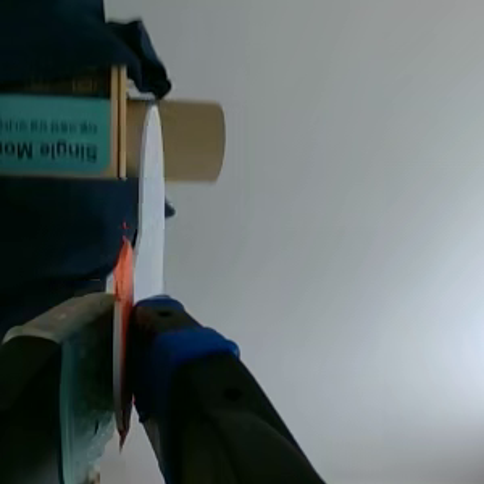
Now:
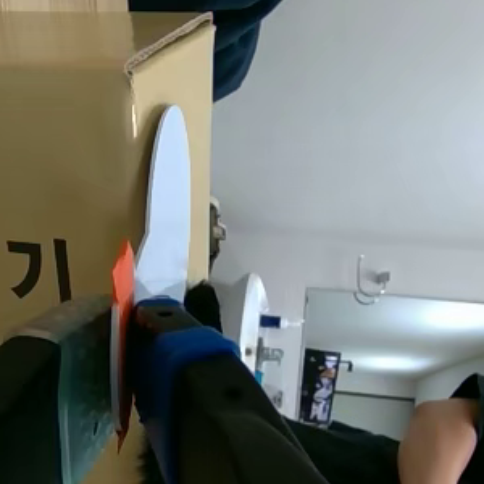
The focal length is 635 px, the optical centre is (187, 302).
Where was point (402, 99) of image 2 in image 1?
[259, 343]
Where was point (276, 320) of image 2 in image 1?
out of view
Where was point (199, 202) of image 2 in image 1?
out of view
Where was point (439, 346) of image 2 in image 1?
out of view
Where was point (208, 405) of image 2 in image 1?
on the gripper
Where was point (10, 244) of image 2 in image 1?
out of view
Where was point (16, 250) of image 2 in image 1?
out of view
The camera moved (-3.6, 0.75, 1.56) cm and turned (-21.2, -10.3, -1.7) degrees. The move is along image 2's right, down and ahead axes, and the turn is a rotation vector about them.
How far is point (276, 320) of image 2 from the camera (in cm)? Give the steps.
In image 1: out of view, so can't triangulate
Depth ≈ 258.5 cm
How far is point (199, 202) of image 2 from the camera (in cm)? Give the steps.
In image 1: out of view, so can't triangulate
Depth ≈ 21.1 cm
